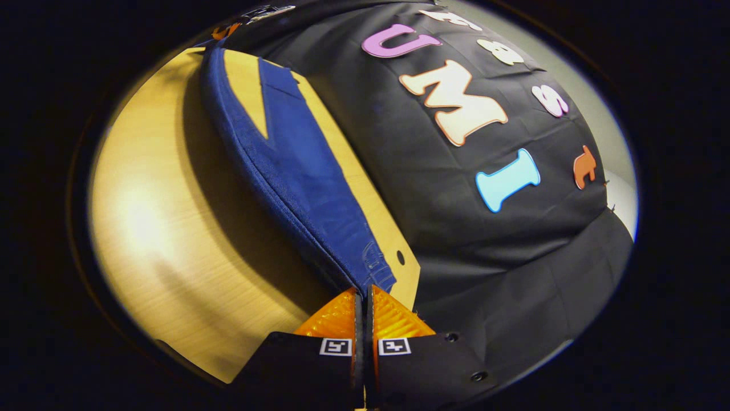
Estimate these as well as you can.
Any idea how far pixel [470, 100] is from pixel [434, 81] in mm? 151 mm
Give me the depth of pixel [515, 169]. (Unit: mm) 487 mm
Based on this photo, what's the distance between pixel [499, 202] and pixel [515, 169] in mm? 158 mm
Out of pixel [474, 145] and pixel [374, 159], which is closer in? pixel [474, 145]
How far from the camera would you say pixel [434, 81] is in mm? 469 mm
